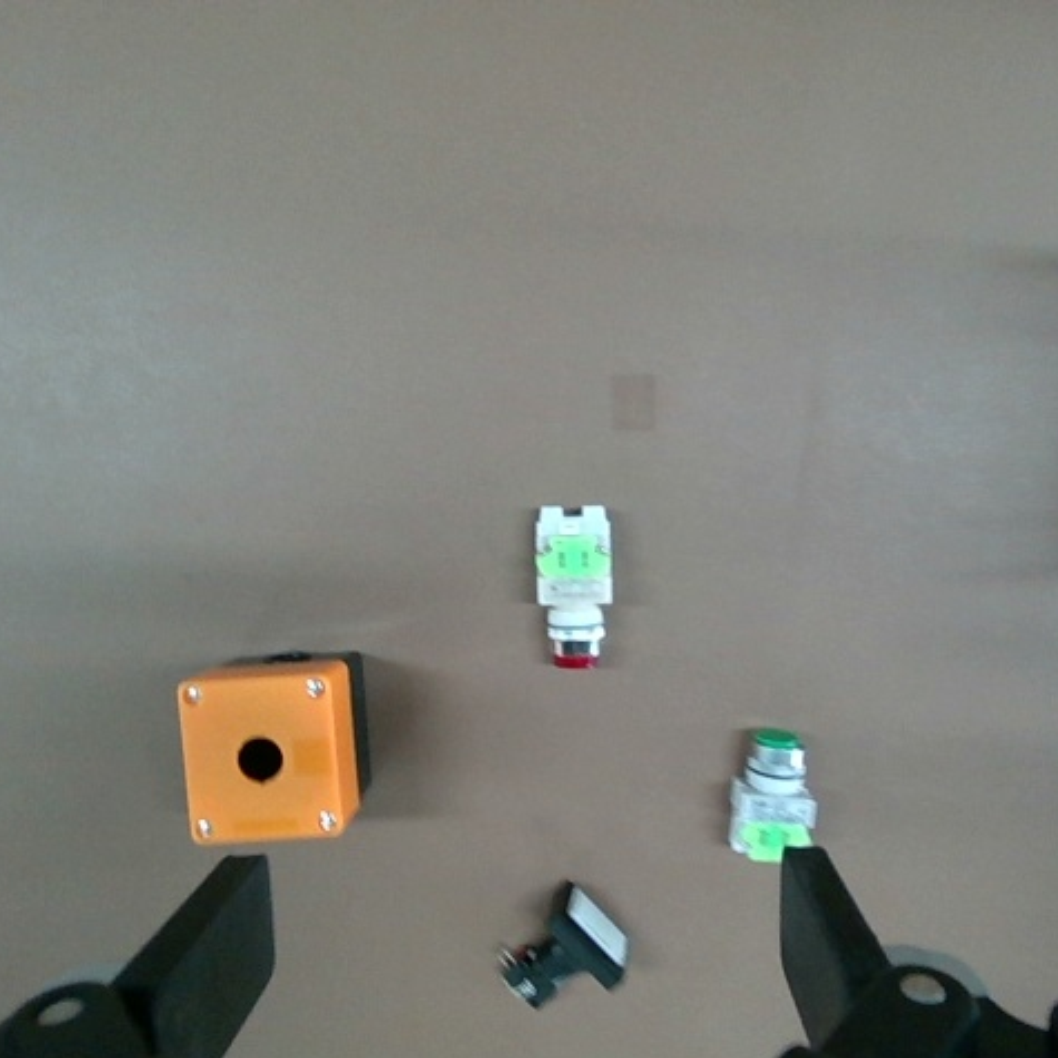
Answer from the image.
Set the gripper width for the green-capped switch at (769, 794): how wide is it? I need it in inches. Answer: 1.7
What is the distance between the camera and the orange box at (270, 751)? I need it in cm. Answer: 41.6
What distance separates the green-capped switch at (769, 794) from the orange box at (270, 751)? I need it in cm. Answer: 25.0
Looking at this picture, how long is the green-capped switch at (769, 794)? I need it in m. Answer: 0.068
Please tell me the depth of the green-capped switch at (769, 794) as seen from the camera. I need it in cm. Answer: 44.4
